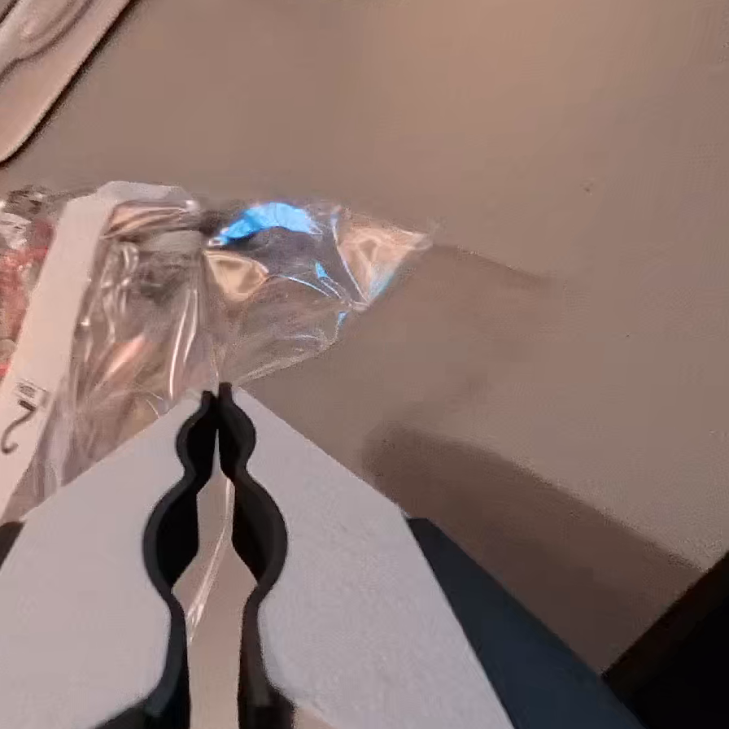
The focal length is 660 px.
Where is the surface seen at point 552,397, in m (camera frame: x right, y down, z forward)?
(0.041, 0.009, 0.166)

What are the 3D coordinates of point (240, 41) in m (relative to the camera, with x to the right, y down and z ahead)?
(-0.060, -0.141, 0.313)

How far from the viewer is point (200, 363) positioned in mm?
194

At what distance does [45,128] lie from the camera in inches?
14.59

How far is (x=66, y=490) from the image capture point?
0.09 m

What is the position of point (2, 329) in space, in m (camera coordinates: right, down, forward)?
(-0.155, -0.015, 0.259)

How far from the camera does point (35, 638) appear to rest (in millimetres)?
66

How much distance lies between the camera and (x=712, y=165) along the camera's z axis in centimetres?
18.2

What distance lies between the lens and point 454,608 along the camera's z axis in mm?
82

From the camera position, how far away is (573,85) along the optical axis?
214 millimetres

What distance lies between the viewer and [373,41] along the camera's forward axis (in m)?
0.27

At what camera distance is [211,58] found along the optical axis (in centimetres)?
31.8
